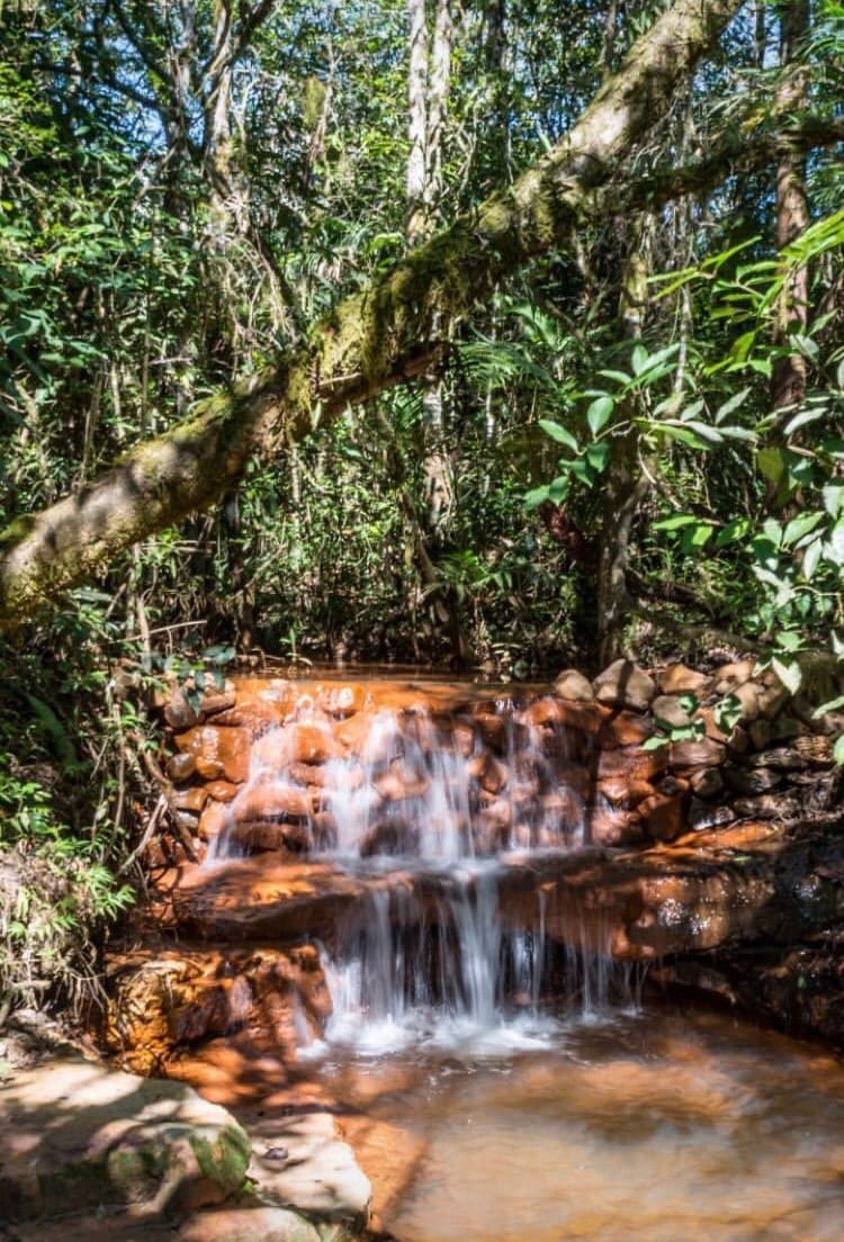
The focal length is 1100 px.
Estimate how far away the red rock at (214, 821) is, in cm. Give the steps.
Edge pixels: (223, 802), (200, 838)
Real size: about 25.5 cm
Size in pixels = sqrt((223 - 200)^2 + (838 - 802)^2) = 43 px
Distance = focal length * real size / size in pixels = 1100 * 25.5 / 43 = 652.3 cm
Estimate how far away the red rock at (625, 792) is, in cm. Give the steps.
Edge pixels: (596, 792), (654, 792)
Real size: about 38.1 cm
Size in pixels = 654 - 596 = 58 px
Distance = focal length * real size / size in pixels = 1100 * 38.1 / 58 = 722.6 cm
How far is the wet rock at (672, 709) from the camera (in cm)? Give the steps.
Edge pixels: (651, 711), (687, 711)
Real size: about 23.8 cm
Size in pixels = 687 - 651 = 36 px
Distance = focal length * real size / size in pixels = 1100 * 23.8 / 36 = 727.2 cm
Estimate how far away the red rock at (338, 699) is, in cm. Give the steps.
Edge pixels: (316, 701), (365, 701)
Real size: about 32.2 cm
Size in pixels = 365 - 316 = 49 px
Distance = focal length * real size / size in pixels = 1100 * 32.2 / 49 = 722.9 cm
